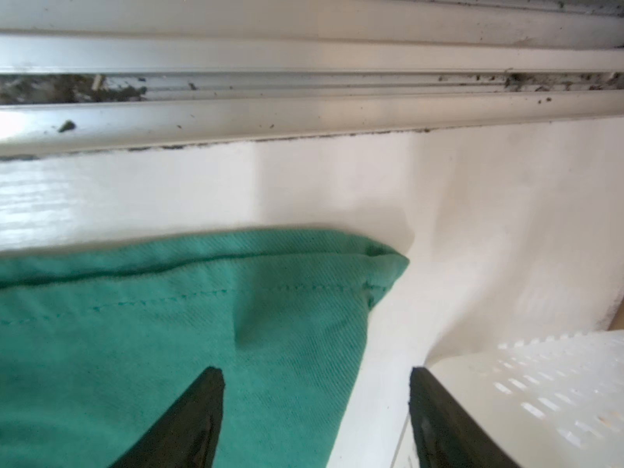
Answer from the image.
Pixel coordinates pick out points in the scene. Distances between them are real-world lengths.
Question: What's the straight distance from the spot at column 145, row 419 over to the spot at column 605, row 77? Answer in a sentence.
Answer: As the crow flies, the spot at column 145, row 419 to the spot at column 605, row 77 is 29.2 centimeters.

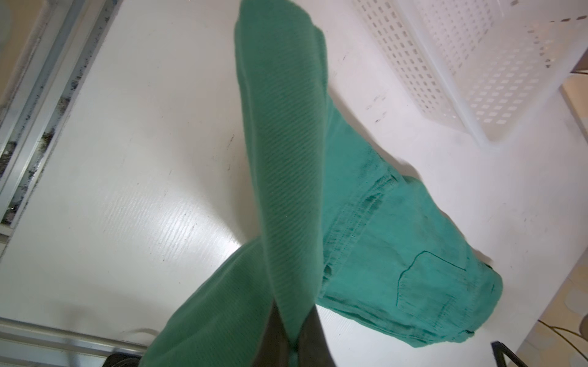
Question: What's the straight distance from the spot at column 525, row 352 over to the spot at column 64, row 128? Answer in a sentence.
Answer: As the crow flies, the spot at column 525, row 352 to the spot at column 64, row 128 is 114.8 centimeters.

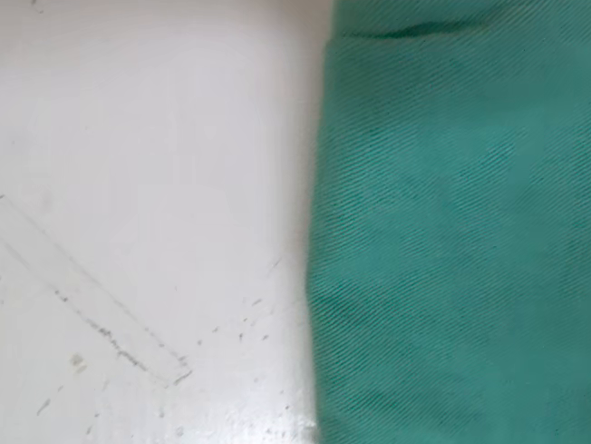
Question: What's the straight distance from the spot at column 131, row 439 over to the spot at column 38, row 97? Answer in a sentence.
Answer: As the crow flies, the spot at column 131, row 439 to the spot at column 38, row 97 is 12.1 centimeters.

